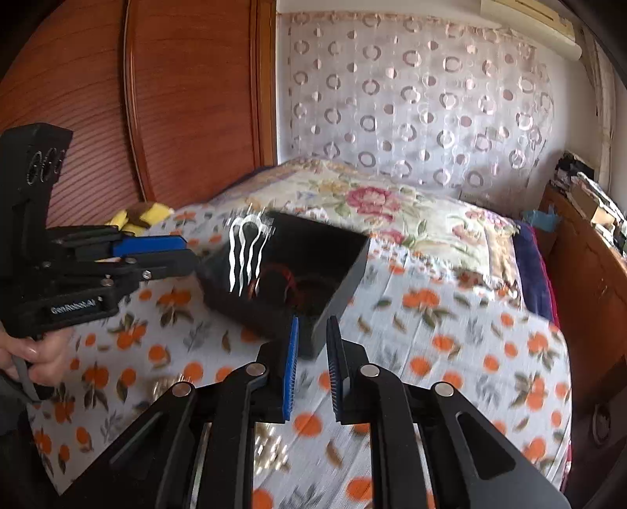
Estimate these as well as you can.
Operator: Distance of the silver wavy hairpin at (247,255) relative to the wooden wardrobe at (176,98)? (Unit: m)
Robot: 0.910m.
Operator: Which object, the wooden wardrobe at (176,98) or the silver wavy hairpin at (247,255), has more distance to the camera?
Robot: The wooden wardrobe.
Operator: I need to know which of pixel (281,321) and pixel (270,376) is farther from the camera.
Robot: Pixel (281,321).
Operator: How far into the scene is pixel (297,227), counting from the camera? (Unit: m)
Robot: 0.273m.
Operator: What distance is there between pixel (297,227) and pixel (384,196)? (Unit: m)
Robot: 0.946m.
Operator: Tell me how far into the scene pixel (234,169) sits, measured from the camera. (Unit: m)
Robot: 1.159m.
